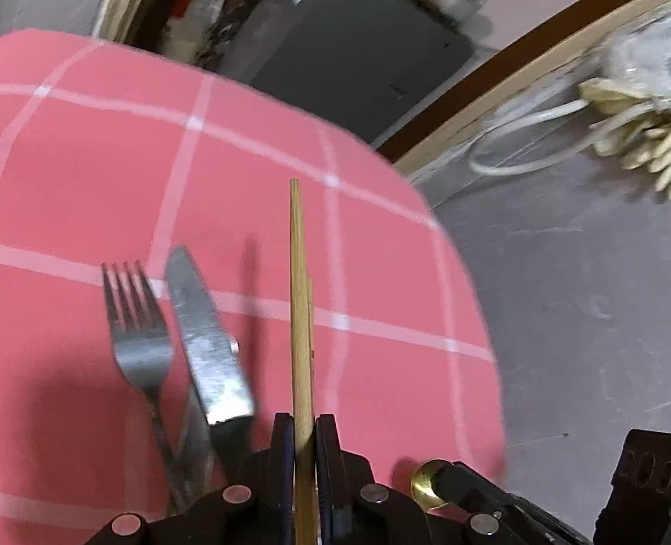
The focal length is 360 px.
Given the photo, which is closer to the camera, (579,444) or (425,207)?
(425,207)

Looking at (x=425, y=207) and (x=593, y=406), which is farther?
(x=593, y=406)

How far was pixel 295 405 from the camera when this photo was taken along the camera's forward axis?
110 mm

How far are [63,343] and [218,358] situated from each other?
7.0cm

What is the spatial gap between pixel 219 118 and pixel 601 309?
64.9 cm

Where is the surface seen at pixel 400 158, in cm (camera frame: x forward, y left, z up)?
(83.3, -15.9, 27.9)

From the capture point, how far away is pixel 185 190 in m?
0.173

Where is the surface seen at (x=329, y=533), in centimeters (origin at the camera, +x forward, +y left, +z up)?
(6.4, 0.0, -5.7)

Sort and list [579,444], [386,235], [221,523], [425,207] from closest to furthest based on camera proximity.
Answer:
[221,523] → [386,235] → [425,207] → [579,444]

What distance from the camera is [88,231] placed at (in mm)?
137

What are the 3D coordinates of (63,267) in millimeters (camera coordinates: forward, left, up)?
(124, 118, 7)

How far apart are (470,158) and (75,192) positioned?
71.7cm

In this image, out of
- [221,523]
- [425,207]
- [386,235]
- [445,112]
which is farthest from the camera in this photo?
[445,112]

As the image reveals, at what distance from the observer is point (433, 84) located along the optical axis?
998 mm

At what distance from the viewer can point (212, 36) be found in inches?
46.66

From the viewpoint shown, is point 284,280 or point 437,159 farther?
point 437,159

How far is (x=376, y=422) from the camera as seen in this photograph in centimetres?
18.6

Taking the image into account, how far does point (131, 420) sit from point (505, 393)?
68.0 centimetres

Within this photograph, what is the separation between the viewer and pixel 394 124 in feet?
3.727

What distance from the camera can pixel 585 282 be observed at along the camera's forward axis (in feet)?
1.810

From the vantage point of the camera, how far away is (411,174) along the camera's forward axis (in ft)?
2.707

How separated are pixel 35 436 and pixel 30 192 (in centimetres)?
11.2

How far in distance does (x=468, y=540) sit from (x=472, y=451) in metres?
0.181
